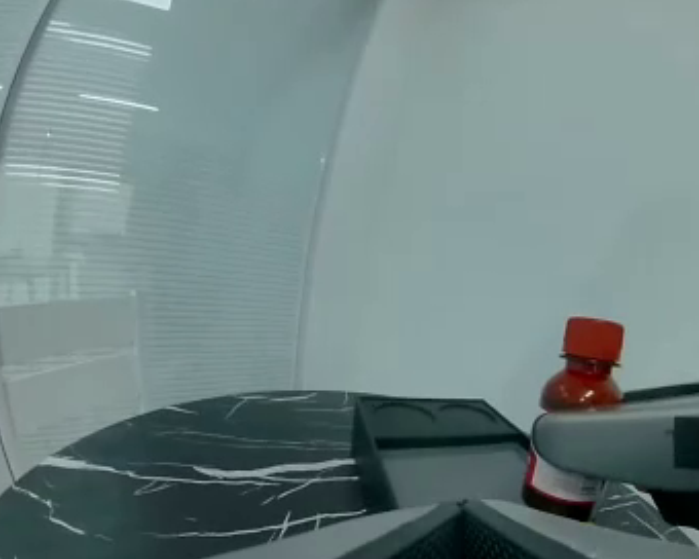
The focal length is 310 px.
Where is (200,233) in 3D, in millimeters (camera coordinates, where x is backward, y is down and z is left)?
(-1071, -158, 490)

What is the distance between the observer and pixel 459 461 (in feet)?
0.918

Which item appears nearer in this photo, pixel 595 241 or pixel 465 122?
pixel 595 241

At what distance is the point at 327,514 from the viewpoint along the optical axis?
0.900ft

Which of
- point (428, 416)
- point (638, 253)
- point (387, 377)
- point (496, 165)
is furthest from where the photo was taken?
point (387, 377)

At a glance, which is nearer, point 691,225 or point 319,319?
point 691,225

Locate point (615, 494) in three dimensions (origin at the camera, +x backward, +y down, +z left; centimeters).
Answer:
(-25.5, 29.9, -35.3)

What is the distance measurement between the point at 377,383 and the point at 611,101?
130.2 centimetres

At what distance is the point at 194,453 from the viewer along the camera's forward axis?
37.0 centimetres

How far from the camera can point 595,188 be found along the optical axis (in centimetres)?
63.7

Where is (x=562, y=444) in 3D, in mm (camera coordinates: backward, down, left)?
(-87, 63, -78)

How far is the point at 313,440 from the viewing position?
42.6cm

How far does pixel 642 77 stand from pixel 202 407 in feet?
4.111

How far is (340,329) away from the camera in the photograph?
1349 millimetres

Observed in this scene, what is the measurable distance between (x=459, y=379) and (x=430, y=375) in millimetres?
131

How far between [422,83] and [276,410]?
1.399 metres

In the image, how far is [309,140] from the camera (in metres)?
1.210

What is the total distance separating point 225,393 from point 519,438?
1.090 m

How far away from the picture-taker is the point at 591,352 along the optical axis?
0.354ft

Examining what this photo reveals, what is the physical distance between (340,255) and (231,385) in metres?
0.646

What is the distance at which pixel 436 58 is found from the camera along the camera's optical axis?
49.11 inches

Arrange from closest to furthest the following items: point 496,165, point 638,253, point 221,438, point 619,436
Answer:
1. point 619,436
2. point 221,438
3. point 638,253
4. point 496,165

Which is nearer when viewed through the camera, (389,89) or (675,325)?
(675,325)
